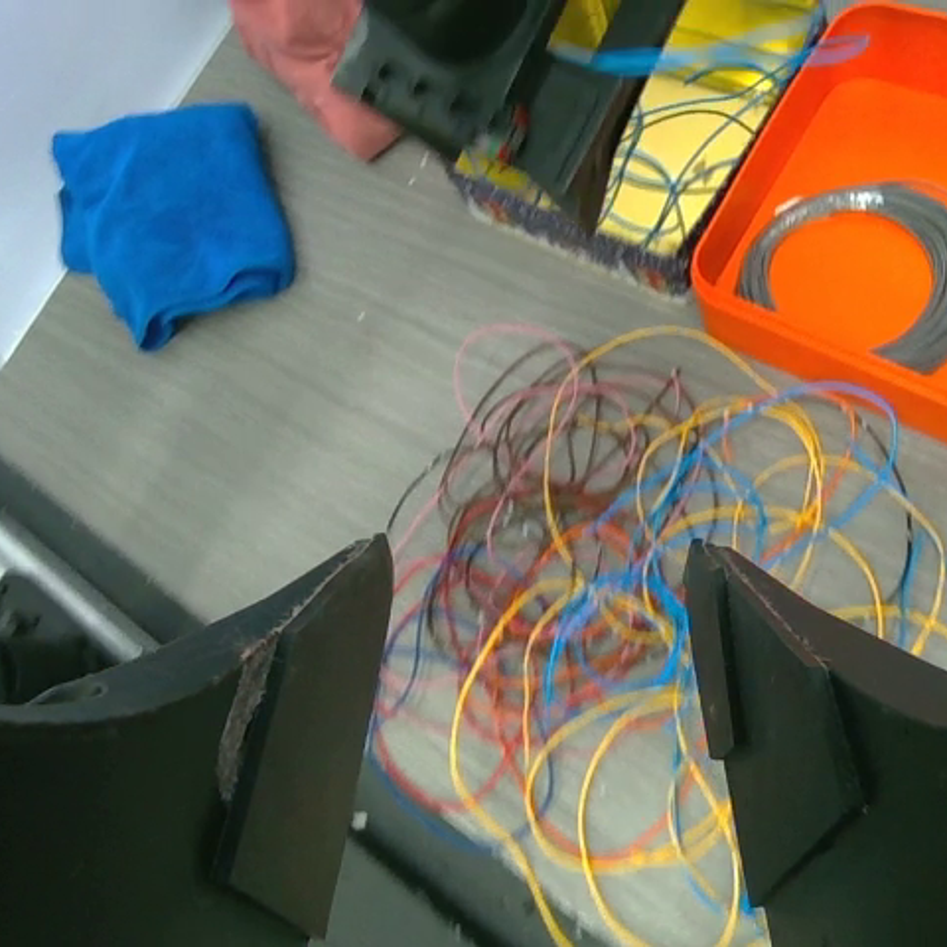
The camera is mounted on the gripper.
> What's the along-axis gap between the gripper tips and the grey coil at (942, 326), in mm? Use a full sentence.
The approach-axis offset between the TCP and the grey coil at (942, 326) is 225 mm.
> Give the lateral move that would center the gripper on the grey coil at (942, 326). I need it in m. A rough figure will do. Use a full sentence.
The left/right gap between the gripper fingers and the grey coil at (942, 326) measures 0.20 m to the right.
